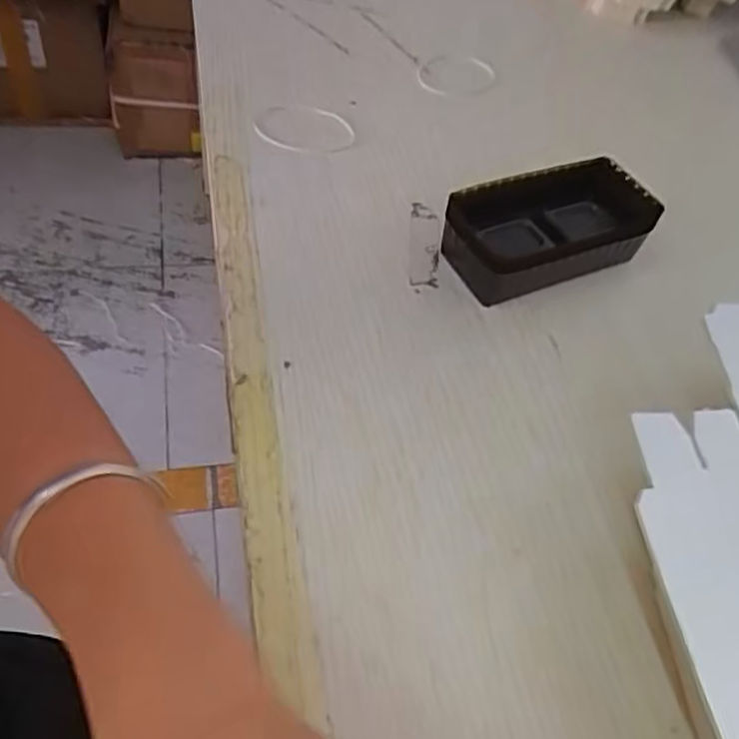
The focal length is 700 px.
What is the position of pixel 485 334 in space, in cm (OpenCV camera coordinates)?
(6.0, -1.8, 36.2)

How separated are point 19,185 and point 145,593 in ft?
4.795

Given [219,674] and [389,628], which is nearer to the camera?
[219,674]

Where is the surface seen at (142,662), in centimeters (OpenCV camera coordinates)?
(-6.5, 8.3, 19.9)

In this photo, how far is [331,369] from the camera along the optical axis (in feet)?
1.096

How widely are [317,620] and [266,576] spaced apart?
26 millimetres

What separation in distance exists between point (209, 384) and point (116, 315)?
0.220 meters

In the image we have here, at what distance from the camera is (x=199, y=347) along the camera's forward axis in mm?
1250

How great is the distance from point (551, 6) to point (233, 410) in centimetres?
47.0

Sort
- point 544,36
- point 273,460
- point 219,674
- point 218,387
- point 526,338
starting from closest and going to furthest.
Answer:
point 219,674 < point 273,460 < point 526,338 < point 544,36 < point 218,387

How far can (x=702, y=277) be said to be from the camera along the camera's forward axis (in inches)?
15.90

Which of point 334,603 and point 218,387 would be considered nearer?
point 334,603

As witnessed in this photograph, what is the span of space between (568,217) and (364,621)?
10.32 inches

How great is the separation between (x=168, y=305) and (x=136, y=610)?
114.9cm

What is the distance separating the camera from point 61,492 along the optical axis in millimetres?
238

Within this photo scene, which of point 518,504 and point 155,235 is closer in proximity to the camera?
point 518,504

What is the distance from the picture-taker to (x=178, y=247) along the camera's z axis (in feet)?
4.573

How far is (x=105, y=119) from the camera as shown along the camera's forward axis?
1541 millimetres

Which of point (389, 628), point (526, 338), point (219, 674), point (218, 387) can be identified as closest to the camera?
point (219, 674)

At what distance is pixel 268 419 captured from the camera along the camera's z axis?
0.311 meters

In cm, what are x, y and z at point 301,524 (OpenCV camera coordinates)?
(-2.8, 6.3, 28.5)

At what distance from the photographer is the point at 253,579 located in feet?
0.881

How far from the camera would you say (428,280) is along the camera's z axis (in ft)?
1.249
